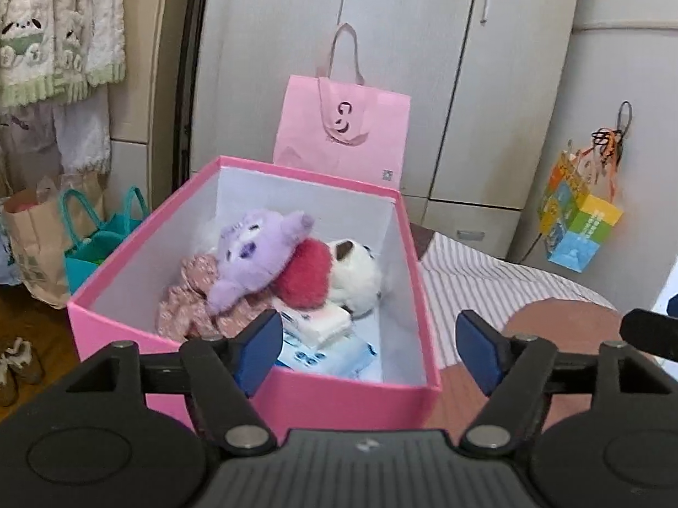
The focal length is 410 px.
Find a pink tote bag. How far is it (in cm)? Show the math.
Position in the image: (337, 129)
Edges: (287, 88), (408, 114)
Span in the image = sqrt((408 - 287)**2 + (114 - 88)**2) = 124 px
True span ~ 31.0 cm
Depth = focal length * true span / span in the image = 410 * 31.0 / 124 = 102.5 cm
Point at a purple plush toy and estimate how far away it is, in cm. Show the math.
Position in the image: (254, 248)
Edges: (207, 299), (285, 215)
Span in the image = sqrt((285 - 207)**2 + (299 - 215)**2) = 115 px
True span ~ 8.8 cm
Depth = focal length * true span / span in the image = 410 * 8.8 / 115 = 31.4 cm
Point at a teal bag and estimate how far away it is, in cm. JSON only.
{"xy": [86, 255], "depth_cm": 89.4}
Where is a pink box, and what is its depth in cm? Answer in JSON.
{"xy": [117, 305], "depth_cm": 23.0}
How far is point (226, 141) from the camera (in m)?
1.067
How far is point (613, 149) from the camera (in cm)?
84.7
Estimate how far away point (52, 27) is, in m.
0.662
